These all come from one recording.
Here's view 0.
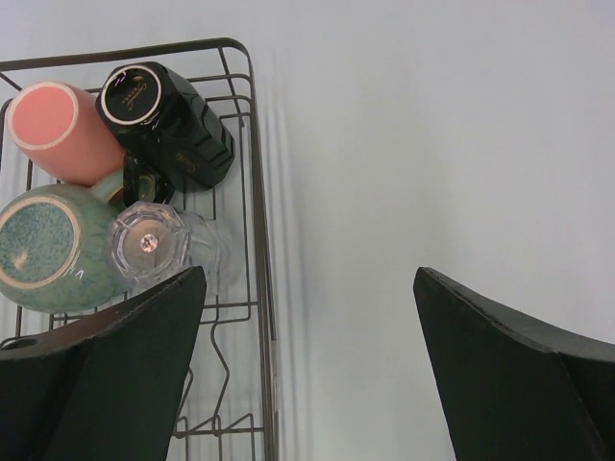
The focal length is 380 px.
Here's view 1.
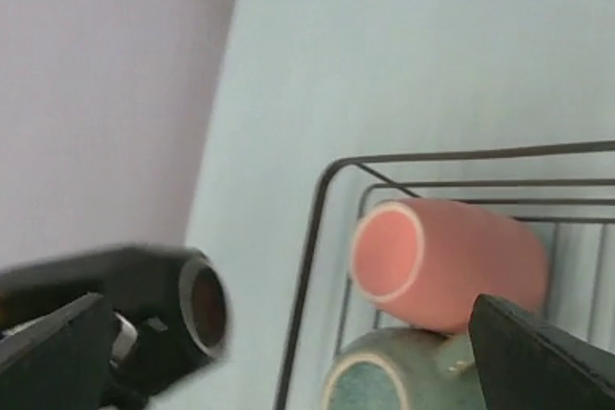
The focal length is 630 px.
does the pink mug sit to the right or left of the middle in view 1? right
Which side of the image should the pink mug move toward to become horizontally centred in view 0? right
